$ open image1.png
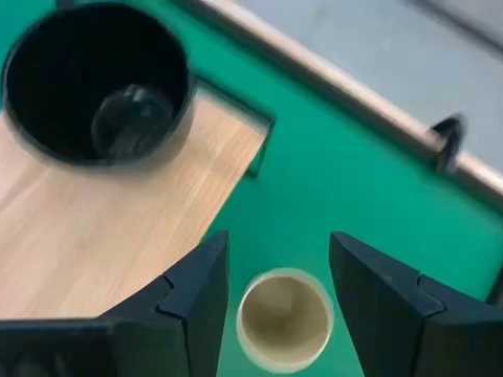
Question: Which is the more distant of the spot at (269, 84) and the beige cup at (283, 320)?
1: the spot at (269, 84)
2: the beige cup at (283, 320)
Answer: 1

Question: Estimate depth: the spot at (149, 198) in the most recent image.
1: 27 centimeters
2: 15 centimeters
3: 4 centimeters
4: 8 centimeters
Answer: 1

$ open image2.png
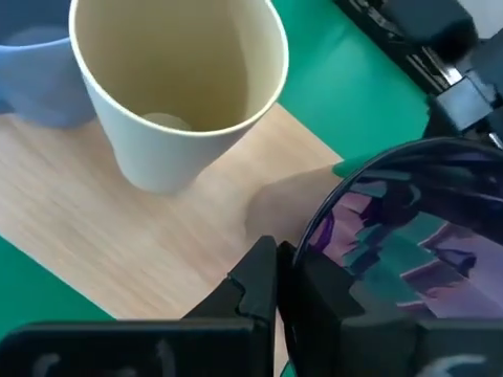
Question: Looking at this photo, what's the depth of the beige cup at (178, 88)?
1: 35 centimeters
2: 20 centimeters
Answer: 2

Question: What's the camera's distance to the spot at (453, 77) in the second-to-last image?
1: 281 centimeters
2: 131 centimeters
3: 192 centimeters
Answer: 2

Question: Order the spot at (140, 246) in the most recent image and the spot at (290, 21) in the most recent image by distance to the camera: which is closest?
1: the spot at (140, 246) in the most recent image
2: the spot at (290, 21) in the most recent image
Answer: 1

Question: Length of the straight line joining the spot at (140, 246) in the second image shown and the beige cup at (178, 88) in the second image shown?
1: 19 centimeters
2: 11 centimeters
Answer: 2

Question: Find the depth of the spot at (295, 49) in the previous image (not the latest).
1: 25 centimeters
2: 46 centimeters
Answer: 2

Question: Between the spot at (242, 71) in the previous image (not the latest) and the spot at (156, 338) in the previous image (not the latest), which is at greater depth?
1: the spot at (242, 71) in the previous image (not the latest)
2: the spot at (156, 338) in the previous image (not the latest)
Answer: 1

